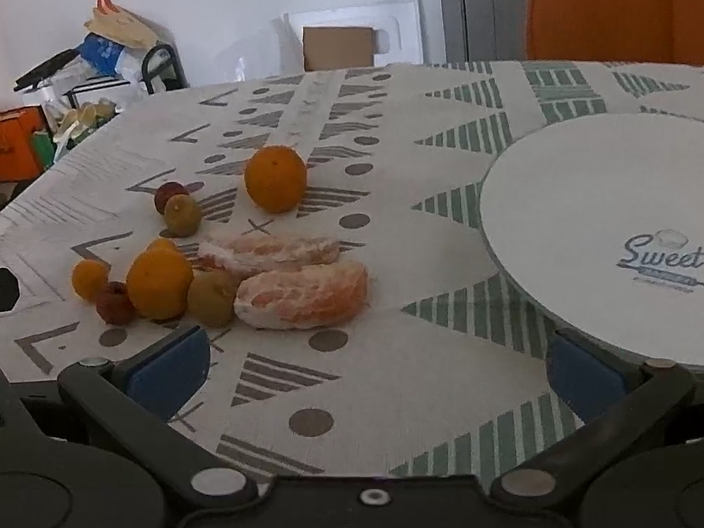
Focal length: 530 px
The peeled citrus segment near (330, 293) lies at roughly 0.250 m from the camera.
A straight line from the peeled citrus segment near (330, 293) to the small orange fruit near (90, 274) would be 0.158 m long.
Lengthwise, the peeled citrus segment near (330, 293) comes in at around 0.067 m.
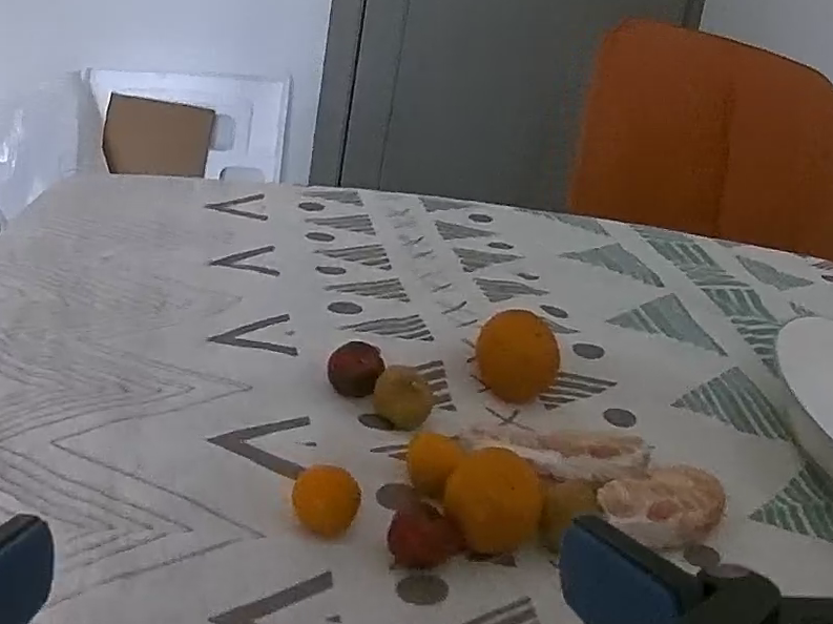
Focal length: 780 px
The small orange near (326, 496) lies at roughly 0.278 m from the camera.
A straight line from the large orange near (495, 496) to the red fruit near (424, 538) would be 0.030 m long.
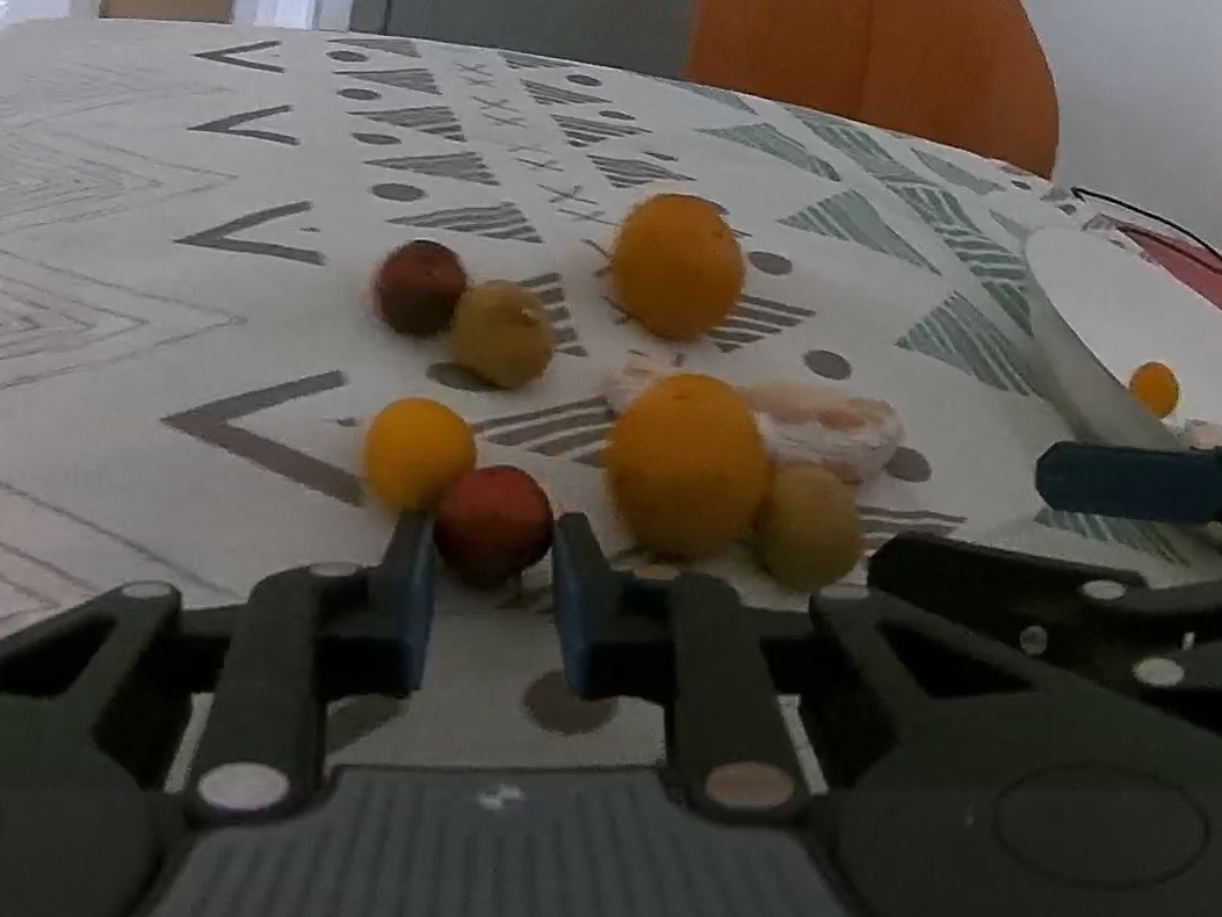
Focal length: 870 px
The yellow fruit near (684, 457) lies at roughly 0.171 m from the camera.
